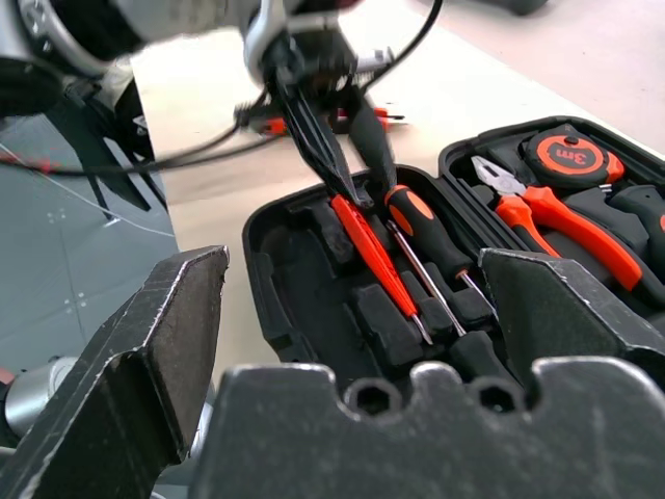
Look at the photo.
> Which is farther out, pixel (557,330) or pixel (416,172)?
pixel (416,172)
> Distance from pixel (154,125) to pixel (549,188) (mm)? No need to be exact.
371 mm
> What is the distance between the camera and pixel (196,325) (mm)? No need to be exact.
76 mm
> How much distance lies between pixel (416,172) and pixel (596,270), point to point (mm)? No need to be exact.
128 mm
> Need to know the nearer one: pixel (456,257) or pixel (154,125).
pixel (456,257)
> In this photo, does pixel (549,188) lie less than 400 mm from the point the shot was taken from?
yep
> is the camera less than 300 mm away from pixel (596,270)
yep
